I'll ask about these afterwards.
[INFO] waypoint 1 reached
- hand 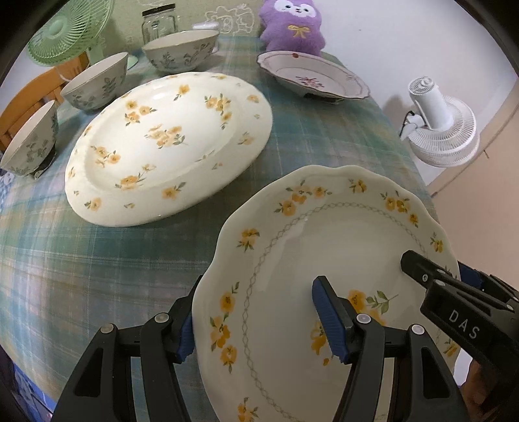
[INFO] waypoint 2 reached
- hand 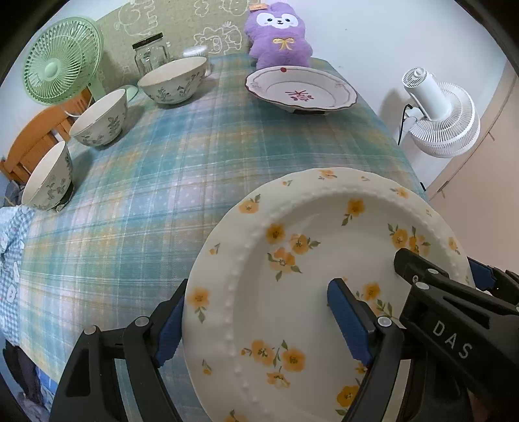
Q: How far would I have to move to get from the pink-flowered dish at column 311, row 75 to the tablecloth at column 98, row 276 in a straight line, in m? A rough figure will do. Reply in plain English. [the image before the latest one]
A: In the real scene, the pink-flowered dish at column 311, row 75 and the tablecloth at column 98, row 276 are separated by 0.39 meters, point to point.
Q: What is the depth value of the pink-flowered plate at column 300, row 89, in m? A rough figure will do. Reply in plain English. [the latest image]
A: The depth of the pink-flowered plate at column 300, row 89 is 0.28 meters.
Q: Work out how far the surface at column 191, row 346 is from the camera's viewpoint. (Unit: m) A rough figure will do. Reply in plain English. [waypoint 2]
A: The surface at column 191, row 346 appears at a camera distance of 0.08 meters.
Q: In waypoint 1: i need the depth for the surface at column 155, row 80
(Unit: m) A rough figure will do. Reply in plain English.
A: The depth at the surface at column 155, row 80 is 0.17 meters.
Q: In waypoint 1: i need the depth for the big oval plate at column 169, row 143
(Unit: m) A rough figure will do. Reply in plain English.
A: Looking through the camera, the big oval plate at column 169, row 143 is about 0.16 meters away.
